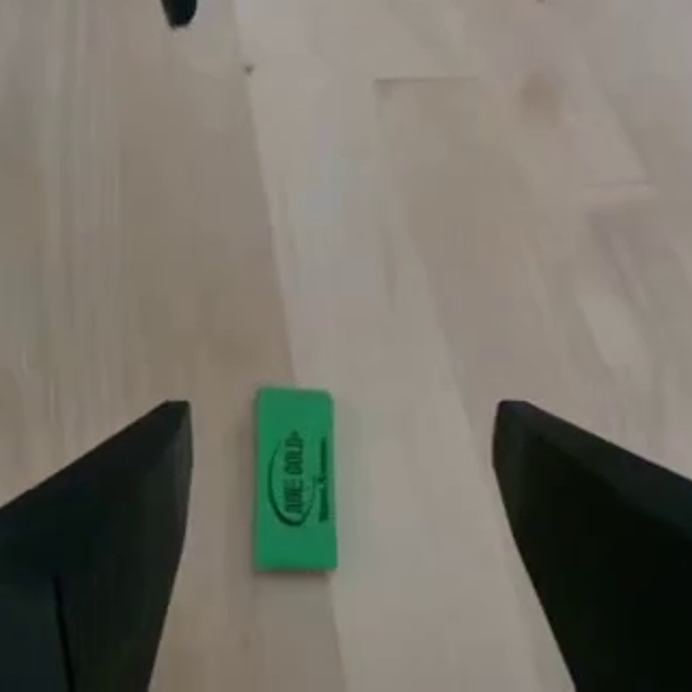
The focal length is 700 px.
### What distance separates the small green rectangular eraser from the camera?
17 cm

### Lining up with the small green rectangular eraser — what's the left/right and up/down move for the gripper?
0 cm left; 6 cm down

